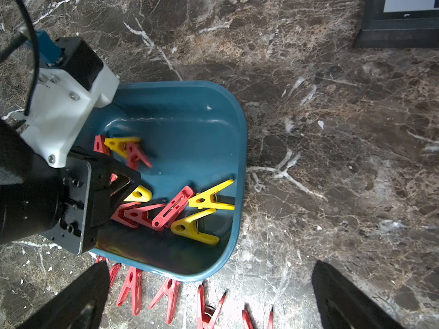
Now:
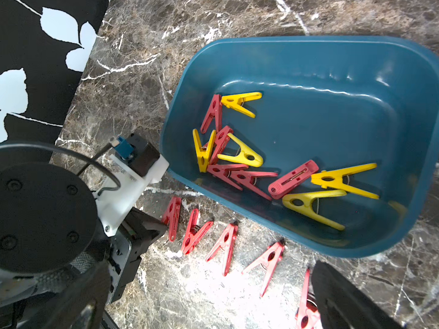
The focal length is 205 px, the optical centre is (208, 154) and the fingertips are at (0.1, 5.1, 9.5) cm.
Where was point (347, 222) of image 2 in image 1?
[221, 234]
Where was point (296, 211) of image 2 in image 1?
[182, 235]
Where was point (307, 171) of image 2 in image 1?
[184, 198]
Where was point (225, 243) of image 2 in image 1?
[131, 283]
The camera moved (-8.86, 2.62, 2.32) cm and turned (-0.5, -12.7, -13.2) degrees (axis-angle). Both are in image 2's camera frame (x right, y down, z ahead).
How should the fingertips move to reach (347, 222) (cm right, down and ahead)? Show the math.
Match in image 1: (221, 234)
Lens distortion: small
With the camera's turn undone = (221, 234) rotated by (0.5, 12.7, 13.2) degrees = (248, 240)
Parallax in x = 248 - 347 = -99 px
Pixels from centre = 248 - 208 = 40 px
Depth = (focal length × move right - pixels from centre × move ahead) / parallax = (205 × (-8.86) - 40 × 2.32) / (-99) = (-1816.3 - 92.8) / (-99) = -1909.1 / (-99) = 19.3 cm
Right of the camera ≈ 13.1 cm
Down from the camera ≈ 6.0 cm
Offset = (right, down, depth) - fingertips = (13.1, 6.0, 19.3) - (0.1, 5.1, 9.5) = (13.0, 0.9, 9.8) cm
Between the fingers? no
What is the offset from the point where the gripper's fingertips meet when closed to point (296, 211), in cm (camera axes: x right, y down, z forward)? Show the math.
Match in image 1: (182, 235)
Lens distortion: small
With the camera's turn undone = (182, 235) rotated by (0.5, 12.7, 13.2) degrees = (210, 229)
Parallax in x = 210 - 296 = -86 px
Pixels from centre = 210 - 208 = 2 px
Depth = (focal length × move right - pixels from centre × move ahead) / parallax = (205 × (-8.86) - 2 × 2.32) / (-86) = (-1816.3 - 4.64) / (-86) = -1820.94 / (-86) = 21.2 cm
Right of the camera ≈ 9.1 cm
Down from the camera ≈ 5.5 cm
Offset = (right, down, depth) - fingertips = (9.1, 5.5, 21.2) - (0.1, 5.1, 9.5) = (9.0, 0.4, 11.7) cm
Between the fingers? no
